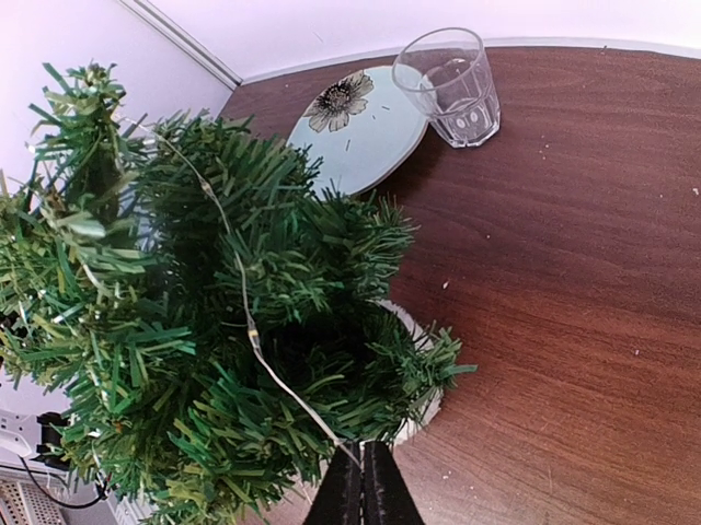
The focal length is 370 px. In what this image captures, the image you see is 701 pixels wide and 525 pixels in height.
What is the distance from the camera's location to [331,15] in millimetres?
464

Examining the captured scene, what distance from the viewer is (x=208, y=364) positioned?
0.335ft

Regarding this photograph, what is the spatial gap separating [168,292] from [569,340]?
244 mm

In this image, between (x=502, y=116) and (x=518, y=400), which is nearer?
(x=518, y=400)

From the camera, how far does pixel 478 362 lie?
258mm

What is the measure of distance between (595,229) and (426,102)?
16.9 centimetres

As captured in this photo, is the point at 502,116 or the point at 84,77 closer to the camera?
the point at 84,77

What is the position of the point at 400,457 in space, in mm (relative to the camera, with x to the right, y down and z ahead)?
(34, 153, 259)

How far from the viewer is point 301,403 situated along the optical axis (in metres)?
0.099

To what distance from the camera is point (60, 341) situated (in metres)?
0.073

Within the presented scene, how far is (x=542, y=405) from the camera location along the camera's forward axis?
0.722 feet

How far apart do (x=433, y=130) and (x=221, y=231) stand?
0.308 m

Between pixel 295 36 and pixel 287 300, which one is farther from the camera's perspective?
pixel 295 36

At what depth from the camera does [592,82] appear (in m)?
0.280

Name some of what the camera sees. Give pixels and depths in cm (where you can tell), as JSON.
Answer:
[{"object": "flower-patterned plate", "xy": [374, 136], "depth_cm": 39.5}, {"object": "clear glass cup", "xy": [449, 84]}, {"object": "thin pale wire", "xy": [251, 323]}]

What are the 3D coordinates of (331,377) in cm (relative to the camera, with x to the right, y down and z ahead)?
(-0.8, 3.7, 11.2)

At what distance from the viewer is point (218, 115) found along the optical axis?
71.7 centimetres

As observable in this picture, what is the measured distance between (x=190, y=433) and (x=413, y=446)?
21.8 cm
